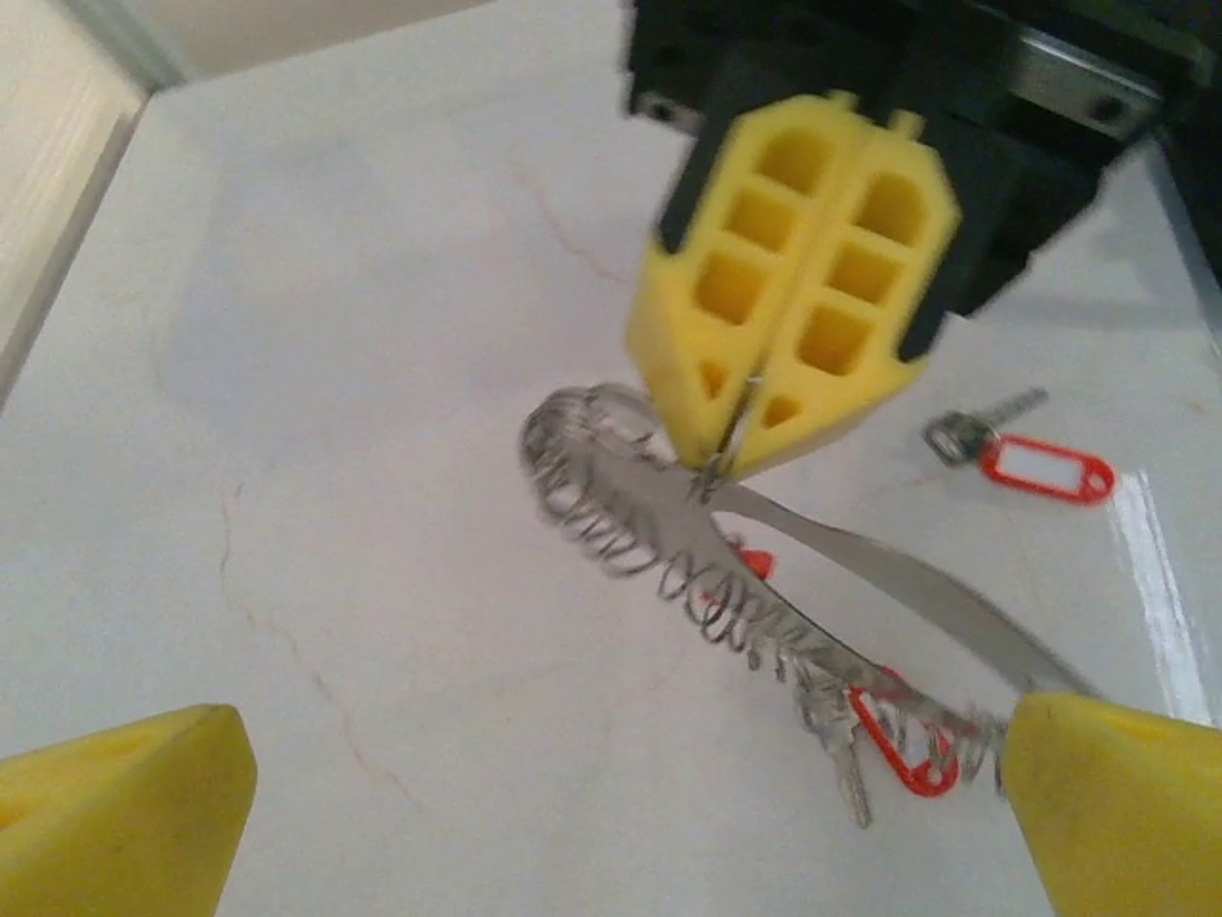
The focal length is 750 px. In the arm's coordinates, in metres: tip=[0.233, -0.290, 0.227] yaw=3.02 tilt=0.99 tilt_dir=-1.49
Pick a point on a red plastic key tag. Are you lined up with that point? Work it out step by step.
Red plastic key tag: at (1072, 476)
Going straight down, the gripper lands at: (801, 826)
Gap right in the image ≈ 0.121 m
Gap up in the image ≈ 0.122 m
Image right, in the arm's axes = (cos(yaw), sin(yaw)) = (cos(3.02), sin(3.02)) = (-0.993, 0.121)
Image up, in the arm's axes = (-sin(yaw), cos(yaw)) = (-0.121, -0.993)
Move = gap right * image right + gap up * image up = 0.121 * (-0.993, 0.121) + 0.122 * (-0.121, -0.993) = (-0.135, -0.107) m
Target = tip + move = (0.233, -0.290) + (-0.135, -0.107) = (0.098, -0.397) m
Length of the move = sqrt((-0.135)^2 + (-0.107)^2) = 0.172 m
Lined up (within 0.02 m)? 0.172 >= 0.02, so no
